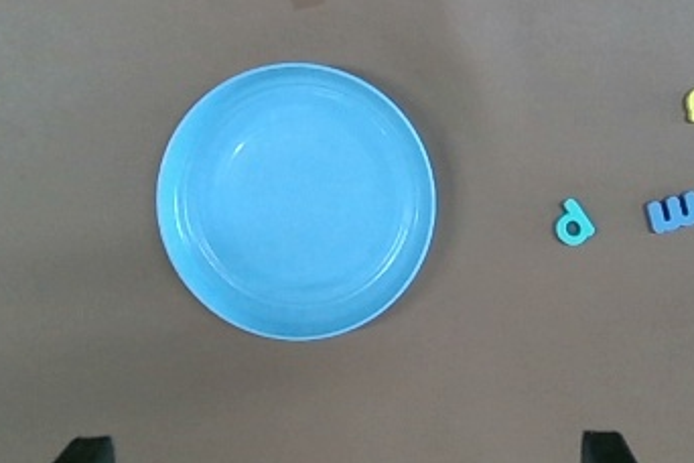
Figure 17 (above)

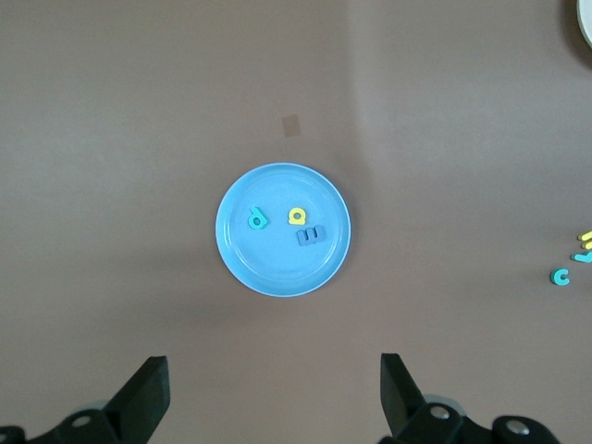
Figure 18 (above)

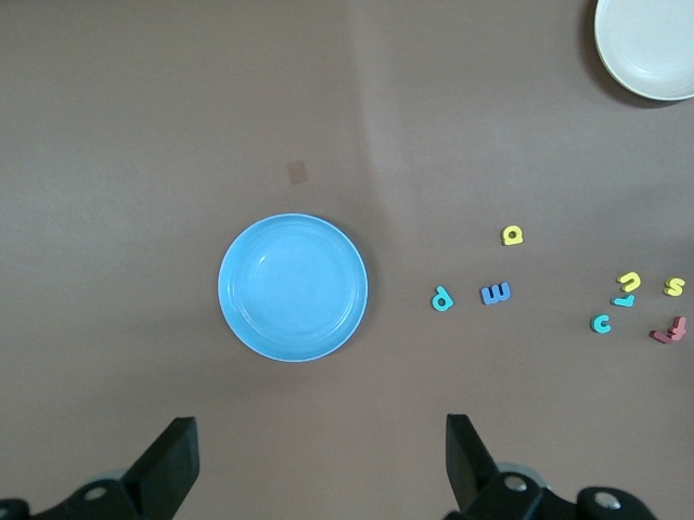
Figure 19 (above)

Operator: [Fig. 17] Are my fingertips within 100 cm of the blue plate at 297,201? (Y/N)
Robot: Y
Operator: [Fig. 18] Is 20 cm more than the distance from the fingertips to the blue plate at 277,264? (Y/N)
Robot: N
